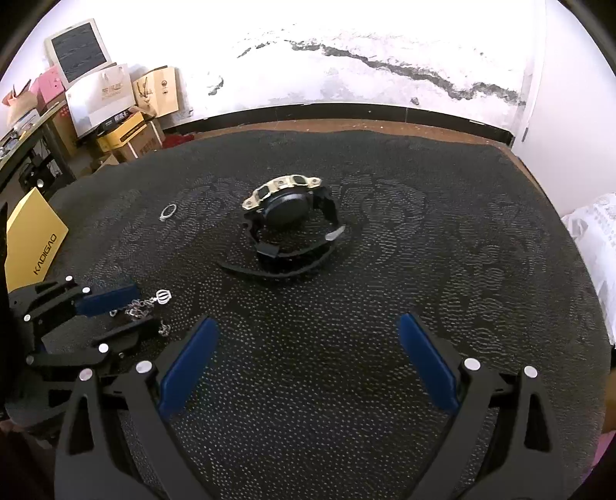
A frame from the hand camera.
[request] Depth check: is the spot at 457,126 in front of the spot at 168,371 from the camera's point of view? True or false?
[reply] false
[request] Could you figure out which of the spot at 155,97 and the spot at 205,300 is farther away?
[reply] I'd go with the spot at 155,97.
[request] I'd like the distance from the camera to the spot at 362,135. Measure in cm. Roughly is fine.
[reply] Estimated at 26 cm.
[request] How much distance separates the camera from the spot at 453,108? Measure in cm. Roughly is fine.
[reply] The spot at 453,108 sits about 104 cm away.
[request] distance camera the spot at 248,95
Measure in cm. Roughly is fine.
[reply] That's 119 cm.
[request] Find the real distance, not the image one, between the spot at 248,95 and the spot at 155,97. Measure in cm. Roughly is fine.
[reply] Roughly 61 cm in a straight line.
